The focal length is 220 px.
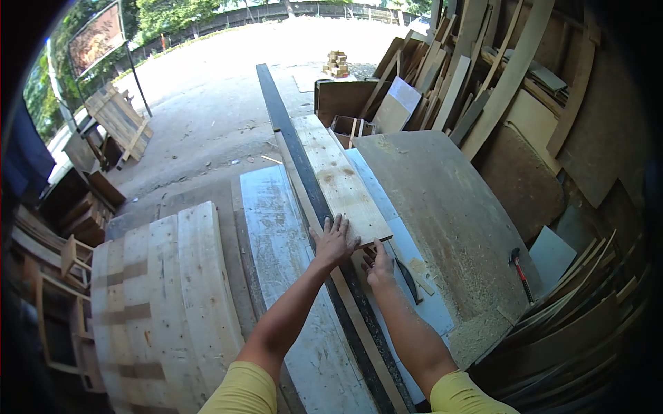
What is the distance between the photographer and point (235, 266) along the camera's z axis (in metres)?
0.567

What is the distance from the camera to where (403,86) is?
145.1 cm

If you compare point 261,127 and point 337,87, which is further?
point 261,127

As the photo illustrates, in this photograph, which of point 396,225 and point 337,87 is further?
point 337,87

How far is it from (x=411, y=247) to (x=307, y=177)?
0.421 metres

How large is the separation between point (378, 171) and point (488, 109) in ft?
3.397

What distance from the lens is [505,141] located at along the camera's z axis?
39.43 inches

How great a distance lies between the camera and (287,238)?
0.639m

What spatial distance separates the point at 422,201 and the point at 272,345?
0.682 meters

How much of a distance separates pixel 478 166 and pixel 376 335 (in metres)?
1.276

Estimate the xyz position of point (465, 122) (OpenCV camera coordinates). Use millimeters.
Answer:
(907, -590, 1154)

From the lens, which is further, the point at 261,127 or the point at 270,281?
the point at 261,127

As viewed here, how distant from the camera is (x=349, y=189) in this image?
68.5cm

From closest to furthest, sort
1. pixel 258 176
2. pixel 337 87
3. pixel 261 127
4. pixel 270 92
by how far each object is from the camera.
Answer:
pixel 258 176 < pixel 270 92 < pixel 337 87 < pixel 261 127

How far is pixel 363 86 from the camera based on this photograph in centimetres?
167.1

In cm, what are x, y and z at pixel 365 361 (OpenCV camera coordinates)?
(8.6, 38.4, 44.2)

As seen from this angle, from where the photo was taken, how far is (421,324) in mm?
358

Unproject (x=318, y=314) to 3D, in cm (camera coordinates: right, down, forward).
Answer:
(-3.2, 27.6, 52.2)

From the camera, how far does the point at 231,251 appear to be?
0.588 m

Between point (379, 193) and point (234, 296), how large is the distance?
1.904 feet

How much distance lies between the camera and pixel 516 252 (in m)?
0.644

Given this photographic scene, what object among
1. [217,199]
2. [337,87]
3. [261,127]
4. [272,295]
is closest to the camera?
[272,295]

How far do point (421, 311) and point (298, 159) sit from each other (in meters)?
0.671
